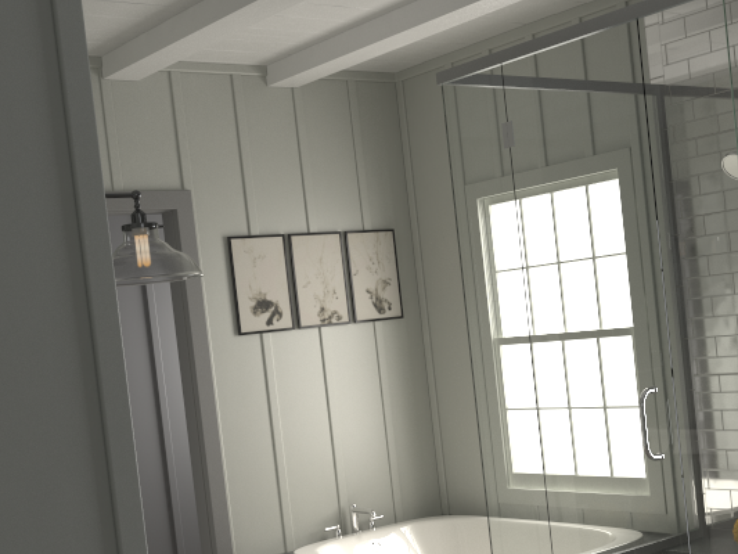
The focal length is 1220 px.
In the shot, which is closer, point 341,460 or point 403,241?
point 341,460

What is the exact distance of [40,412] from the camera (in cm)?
222

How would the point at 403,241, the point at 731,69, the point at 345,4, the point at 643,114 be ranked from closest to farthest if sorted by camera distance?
the point at 731,69
the point at 643,114
the point at 345,4
the point at 403,241

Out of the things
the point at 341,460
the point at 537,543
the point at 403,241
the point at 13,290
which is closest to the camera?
the point at 13,290

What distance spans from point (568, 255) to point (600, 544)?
946mm

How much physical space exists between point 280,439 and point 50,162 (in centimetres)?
365

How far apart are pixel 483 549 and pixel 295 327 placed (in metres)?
1.40

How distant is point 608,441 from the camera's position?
3.86 meters

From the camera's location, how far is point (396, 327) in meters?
6.31

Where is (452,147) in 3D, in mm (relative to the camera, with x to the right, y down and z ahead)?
(296, -454, 4368)

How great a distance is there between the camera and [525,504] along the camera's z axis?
417 cm

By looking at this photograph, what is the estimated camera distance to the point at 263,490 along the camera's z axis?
5.73 m

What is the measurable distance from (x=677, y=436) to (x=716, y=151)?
33.5 inches

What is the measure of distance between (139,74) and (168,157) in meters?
0.40

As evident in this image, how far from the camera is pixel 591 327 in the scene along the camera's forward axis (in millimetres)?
3889

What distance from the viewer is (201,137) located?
572cm

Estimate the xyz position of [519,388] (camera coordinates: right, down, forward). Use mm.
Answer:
(518, 382, 4166)

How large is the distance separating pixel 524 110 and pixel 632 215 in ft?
1.88

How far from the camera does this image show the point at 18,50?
2.28 meters

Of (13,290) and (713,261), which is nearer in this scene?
(13,290)

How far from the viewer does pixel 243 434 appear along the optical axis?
18.7 ft

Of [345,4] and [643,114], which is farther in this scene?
[345,4]

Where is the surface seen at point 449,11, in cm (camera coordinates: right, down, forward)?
(32, -104, 492)
